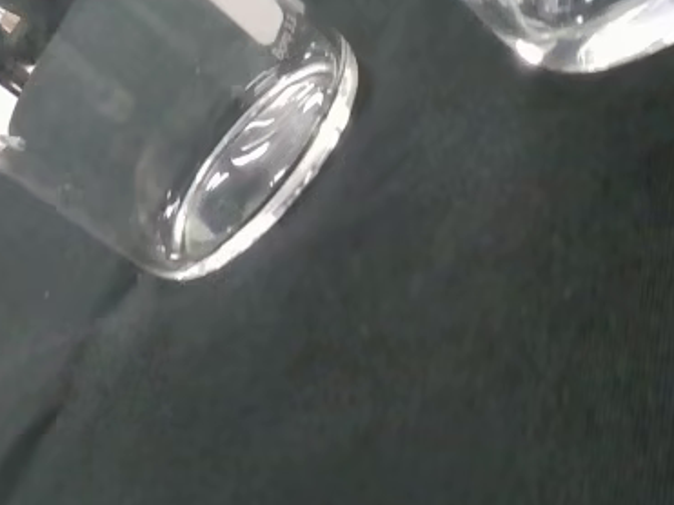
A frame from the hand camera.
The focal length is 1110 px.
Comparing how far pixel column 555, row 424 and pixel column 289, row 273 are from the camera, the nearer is pixel column 555, row 424.
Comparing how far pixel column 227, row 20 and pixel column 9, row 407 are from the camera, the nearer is pixel column 227, row 20.
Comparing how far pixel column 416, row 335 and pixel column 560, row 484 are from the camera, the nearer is pixel column 560, row 484.
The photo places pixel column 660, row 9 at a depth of 145 millimeters.
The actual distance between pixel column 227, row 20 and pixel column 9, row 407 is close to 114 millimeters.
